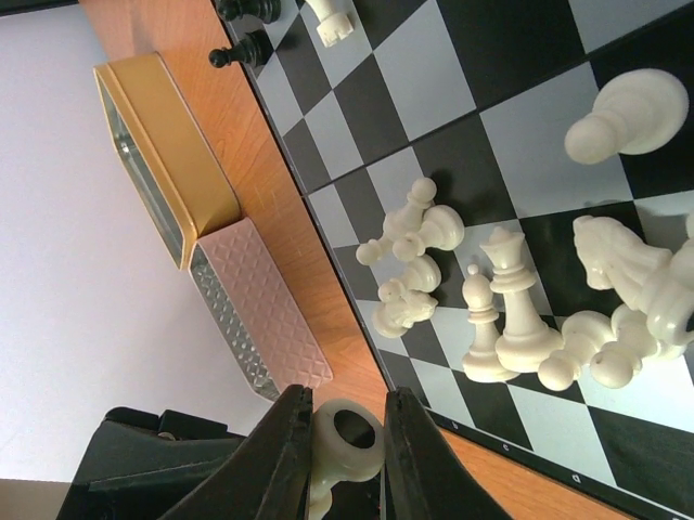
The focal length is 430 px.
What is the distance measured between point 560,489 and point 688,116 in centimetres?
17.4

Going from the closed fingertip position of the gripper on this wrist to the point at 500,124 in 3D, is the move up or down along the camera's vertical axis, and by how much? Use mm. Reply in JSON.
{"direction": "up", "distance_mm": 68}

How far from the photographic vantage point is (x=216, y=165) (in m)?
0.39

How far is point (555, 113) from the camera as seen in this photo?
3.87 inches

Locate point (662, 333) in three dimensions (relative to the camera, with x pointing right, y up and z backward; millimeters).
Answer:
(63, -15, -83)

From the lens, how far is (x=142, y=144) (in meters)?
0.37

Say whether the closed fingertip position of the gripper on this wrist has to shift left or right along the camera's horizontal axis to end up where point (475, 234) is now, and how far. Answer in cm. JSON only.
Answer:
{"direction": "right", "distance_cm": 4.0}

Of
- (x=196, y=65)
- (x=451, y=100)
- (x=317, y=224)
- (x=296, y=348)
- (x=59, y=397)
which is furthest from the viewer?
(x=59, y=397)

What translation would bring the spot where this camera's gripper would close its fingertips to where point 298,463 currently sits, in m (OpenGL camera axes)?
(-0.009, -0.001, 0.026)

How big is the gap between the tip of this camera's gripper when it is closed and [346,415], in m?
0.007

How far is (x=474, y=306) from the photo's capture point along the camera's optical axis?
139 millimetres

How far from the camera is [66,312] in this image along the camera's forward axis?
2.030ft

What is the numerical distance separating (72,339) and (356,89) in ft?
2.11

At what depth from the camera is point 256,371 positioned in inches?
20.31

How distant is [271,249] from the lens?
1.237 feet

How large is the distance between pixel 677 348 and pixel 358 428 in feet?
0.24

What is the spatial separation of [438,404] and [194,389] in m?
0.57

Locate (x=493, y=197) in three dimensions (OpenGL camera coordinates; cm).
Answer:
(4.3, 1.8, -12.5)

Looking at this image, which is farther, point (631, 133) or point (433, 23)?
point (433, 23)

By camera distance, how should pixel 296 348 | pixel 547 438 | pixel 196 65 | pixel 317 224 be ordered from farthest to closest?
pixel 296 348
pixel 196 65
pixel 317 224
pixel 547 438

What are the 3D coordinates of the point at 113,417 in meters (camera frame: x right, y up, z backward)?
(-0.089, -0.061, -0.161)

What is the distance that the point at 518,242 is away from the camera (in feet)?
0.38

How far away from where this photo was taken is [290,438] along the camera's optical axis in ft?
0.22

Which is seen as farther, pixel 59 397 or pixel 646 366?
pixel 59 397

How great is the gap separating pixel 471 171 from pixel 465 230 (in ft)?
0.07

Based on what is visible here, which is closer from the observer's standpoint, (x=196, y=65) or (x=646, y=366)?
(x=646, y=366)

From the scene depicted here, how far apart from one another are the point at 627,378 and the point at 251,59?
0.634ft
